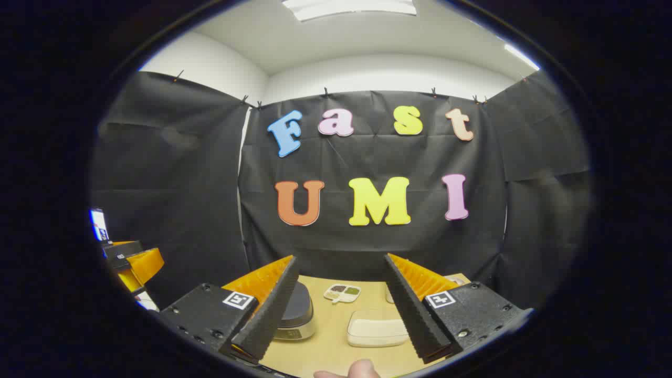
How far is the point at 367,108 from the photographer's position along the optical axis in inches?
40.53

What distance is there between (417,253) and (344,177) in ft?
2.27

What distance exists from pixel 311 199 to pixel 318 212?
10.4 centimetres

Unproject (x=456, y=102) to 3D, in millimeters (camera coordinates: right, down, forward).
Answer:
(948, -813, 905)

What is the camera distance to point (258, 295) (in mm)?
77

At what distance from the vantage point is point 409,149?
0.97m

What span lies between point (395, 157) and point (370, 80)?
1.09m

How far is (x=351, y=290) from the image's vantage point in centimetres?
71.0

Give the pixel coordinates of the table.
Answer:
(325,346)

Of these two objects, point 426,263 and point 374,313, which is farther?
point 426,263

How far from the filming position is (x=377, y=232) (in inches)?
36.99

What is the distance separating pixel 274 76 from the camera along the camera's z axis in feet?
5.15

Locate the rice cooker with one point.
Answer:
[296,312]

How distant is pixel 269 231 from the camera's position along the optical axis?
3.252 ft

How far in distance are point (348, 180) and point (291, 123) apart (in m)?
0.60

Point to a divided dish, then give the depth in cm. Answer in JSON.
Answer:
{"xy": [342, 292], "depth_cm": 69.2}

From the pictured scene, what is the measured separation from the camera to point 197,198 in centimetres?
84.0

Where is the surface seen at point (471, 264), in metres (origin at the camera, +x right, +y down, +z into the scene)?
(0.887, 0.542, 0.755)

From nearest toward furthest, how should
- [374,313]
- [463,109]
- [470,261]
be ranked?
[374,313], [470,261], [463,109]

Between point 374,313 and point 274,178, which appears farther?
point 274,178
